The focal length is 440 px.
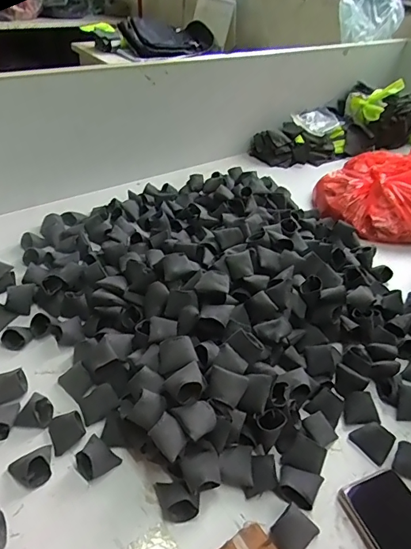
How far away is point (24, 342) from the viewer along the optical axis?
0.584 metres

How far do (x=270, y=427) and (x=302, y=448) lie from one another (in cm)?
4.1

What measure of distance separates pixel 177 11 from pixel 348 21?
121.3 centimetres

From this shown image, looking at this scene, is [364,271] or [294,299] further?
[364,271]

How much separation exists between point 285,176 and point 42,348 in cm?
74.6

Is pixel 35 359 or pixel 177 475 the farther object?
pixel 35 359

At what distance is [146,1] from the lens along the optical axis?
7.603ft

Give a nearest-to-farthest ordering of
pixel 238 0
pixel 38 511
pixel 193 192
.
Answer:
pixel 38 511 < pixel 193 192 < pixel 238 0

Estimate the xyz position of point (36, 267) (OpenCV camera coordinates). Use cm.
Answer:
(-26.6, -1.1, 68.9)

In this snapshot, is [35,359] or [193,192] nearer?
[35,359]

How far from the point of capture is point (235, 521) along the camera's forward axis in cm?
44.5

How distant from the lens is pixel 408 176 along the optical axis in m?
0.962

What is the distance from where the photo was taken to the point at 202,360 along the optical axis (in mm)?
517

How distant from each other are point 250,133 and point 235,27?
41.08 inches

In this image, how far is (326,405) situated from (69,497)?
0.305 meters

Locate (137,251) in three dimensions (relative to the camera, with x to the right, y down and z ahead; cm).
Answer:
(-11.4, -3.8, 73.6)

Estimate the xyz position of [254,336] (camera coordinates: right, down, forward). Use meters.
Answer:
(0.062, 0.078, 0.556)

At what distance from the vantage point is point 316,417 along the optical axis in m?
0.519

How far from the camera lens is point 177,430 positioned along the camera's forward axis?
1.469ft

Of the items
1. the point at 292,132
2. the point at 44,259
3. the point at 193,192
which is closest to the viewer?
the point at 44,259

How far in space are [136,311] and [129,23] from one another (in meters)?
1.706

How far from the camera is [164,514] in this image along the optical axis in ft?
1.455

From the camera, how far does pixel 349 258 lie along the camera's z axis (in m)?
0.750
